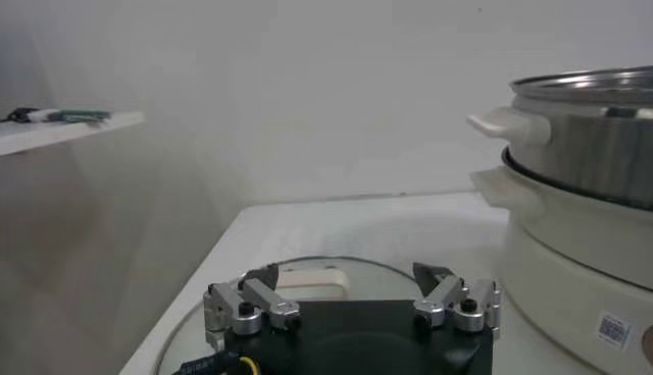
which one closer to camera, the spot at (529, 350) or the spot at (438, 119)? Between the spot at (529, 350) and the spot at (438, 119), the one that comes first in depth is the spot at (529, 350).
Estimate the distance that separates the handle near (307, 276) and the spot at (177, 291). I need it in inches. From the handle near (307, 276) to the spot at (177, 291) it is 23.3 inches.
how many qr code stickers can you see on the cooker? there's one qr code sticker.
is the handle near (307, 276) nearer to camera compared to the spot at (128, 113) yes
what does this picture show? a robot gripper is over a white surface with a glass lid on it, next to a white and silver cooker, with a small shelf on the left wall.
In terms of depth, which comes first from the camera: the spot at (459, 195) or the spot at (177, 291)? Out of the spot at (459, 195) and the spot at (177, 291), closest to the camera is the spot at (459, 195).
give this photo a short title gripper beside a white electric cooker
